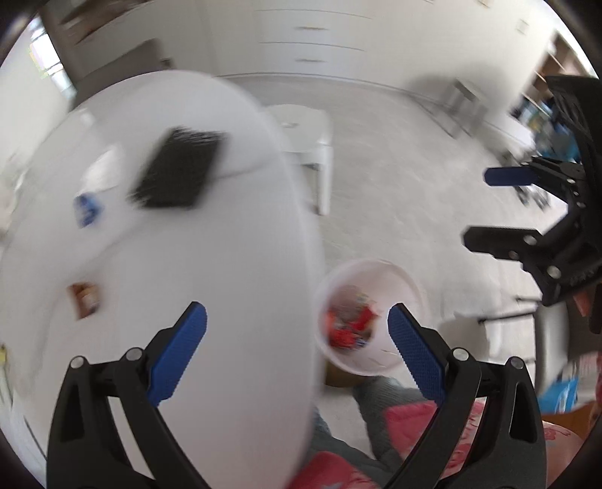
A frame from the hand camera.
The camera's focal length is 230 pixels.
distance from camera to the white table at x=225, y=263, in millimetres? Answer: 249 millimetres.
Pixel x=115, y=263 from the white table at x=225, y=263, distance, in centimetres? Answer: 17.0 centimetres.
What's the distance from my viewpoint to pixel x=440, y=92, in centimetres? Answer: 142.5 centimetres.
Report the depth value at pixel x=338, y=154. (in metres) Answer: 1.272 metres.
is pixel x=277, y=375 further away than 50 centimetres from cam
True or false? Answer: False.
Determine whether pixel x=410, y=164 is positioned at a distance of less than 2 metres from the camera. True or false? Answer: True.
